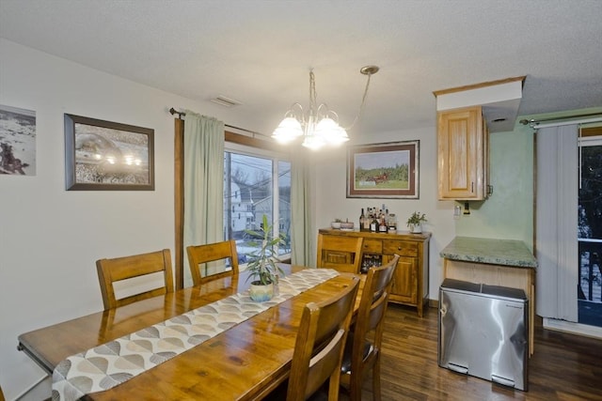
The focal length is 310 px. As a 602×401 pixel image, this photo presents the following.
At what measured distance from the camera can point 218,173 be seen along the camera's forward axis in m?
3.13

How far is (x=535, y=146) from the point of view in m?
3.39

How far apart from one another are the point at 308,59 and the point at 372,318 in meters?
1.70

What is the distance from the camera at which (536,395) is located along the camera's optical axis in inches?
87.6

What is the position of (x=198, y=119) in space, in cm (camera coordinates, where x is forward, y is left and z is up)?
(296, 99, 78)

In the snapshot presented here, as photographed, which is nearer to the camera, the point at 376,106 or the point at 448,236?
the point at 376,106

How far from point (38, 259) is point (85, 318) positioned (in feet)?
2.80

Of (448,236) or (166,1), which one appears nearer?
(166,1)

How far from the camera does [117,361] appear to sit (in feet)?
3.70

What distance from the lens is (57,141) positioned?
2.11 m

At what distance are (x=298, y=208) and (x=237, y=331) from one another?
298cm

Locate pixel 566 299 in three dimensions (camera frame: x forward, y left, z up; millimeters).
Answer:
(3188, -2766, -1028)

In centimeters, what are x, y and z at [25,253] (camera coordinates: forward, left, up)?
(195, 176, -34)

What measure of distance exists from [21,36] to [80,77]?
16.2 inches

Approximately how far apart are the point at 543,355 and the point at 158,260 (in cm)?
339

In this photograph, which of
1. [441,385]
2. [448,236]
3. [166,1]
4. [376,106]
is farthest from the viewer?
[448,236]

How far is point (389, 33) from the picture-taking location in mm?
1760

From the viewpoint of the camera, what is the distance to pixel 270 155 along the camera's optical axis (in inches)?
163

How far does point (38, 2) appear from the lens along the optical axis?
1.51 m

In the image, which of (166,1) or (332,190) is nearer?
(166,1)

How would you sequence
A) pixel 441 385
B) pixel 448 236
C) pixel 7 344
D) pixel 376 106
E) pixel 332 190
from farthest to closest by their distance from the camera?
1. pixel 332 190
2. pixel 448 236
3. pixel 376 106
4. pixel 441 385
5. pixel 7 344

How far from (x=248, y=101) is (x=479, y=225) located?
308 centimetres

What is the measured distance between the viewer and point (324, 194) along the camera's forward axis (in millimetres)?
4949
